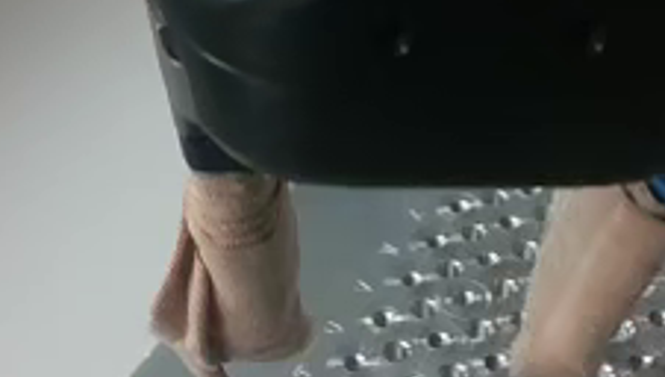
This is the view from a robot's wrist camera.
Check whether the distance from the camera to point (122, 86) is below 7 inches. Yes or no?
No.
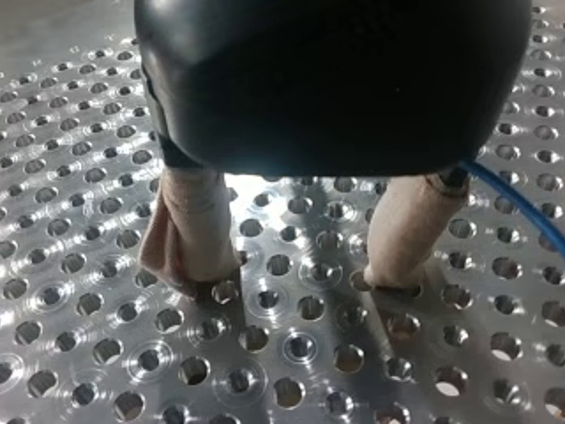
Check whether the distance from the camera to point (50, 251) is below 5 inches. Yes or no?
No.
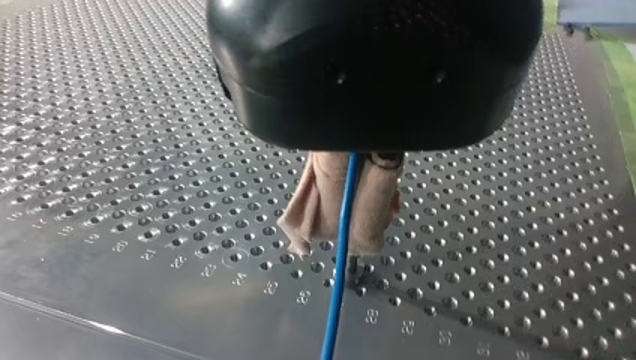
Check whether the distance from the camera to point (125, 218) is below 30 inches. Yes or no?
Yes.
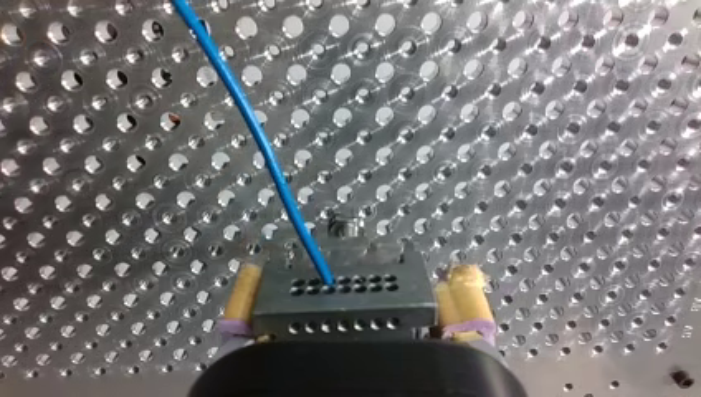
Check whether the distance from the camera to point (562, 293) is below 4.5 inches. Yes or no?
No.
